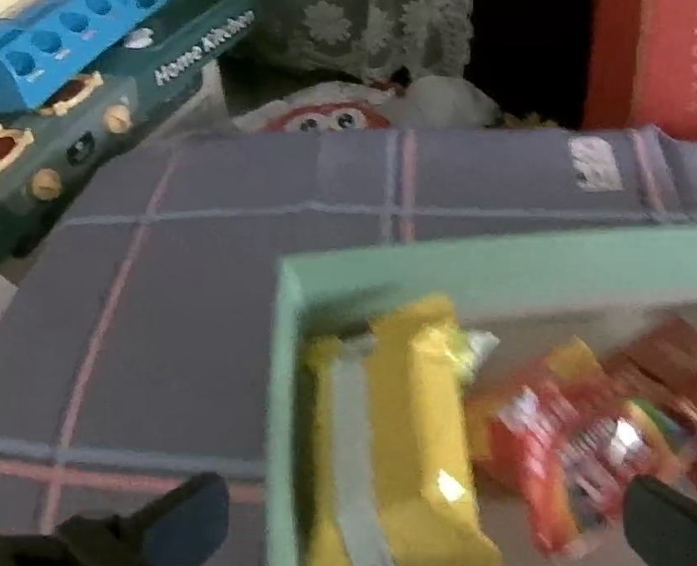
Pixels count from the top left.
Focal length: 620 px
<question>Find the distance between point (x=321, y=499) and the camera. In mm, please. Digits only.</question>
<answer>209</answer>
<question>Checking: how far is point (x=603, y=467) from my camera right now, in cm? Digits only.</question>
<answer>21.5</answer>
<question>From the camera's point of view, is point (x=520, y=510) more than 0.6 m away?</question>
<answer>Nope.</answer>
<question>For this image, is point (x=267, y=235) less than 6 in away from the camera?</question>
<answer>Nope.</answer>
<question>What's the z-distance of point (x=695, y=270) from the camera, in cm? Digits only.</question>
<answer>26.4</answer>
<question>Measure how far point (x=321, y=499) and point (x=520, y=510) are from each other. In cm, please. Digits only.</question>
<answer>8.0</answer>
